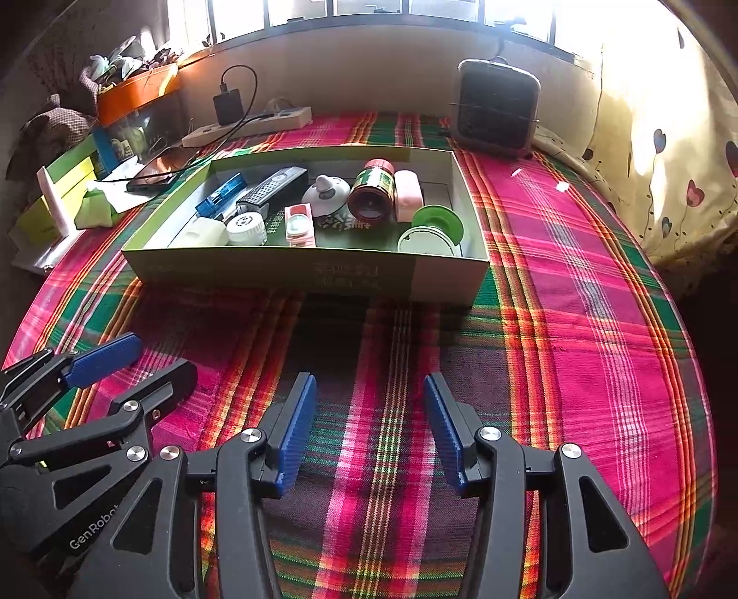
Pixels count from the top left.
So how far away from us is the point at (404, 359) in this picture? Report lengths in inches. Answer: I'd say 5.4 in.
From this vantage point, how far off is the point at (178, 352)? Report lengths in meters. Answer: I'd estimate 0.139 m.
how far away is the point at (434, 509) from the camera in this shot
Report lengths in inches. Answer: Its depth is about 3.6 in.
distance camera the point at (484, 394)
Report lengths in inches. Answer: Close to 4.9 in.
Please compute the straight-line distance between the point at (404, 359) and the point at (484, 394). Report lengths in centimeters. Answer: Around 4.3 cm.
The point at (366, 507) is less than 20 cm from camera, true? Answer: Yes.
